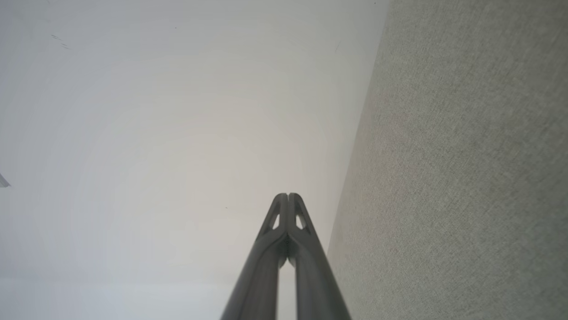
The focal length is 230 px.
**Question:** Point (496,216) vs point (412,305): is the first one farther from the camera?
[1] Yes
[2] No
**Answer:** 2

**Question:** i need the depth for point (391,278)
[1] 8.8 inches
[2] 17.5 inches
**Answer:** 1

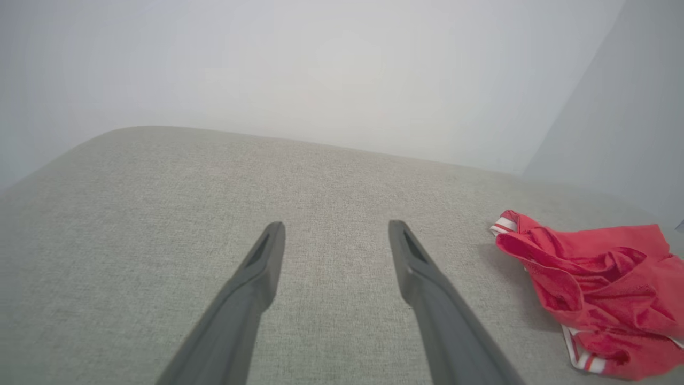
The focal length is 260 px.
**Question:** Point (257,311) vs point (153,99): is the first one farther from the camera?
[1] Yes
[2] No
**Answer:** 2

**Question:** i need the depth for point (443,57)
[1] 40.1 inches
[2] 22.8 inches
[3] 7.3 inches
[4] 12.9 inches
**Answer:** 2

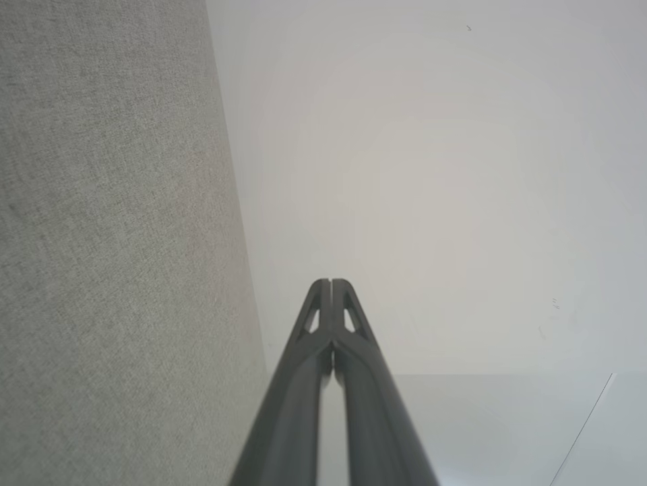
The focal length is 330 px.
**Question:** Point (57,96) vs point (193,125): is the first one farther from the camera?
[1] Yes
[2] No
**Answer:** 2

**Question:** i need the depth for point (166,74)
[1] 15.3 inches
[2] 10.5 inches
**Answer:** 2

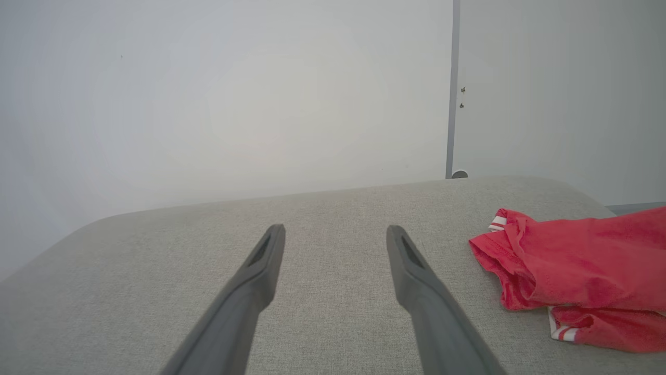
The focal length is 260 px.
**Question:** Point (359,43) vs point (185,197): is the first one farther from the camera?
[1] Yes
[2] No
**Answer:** 2

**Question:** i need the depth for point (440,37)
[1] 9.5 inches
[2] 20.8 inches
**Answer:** 2

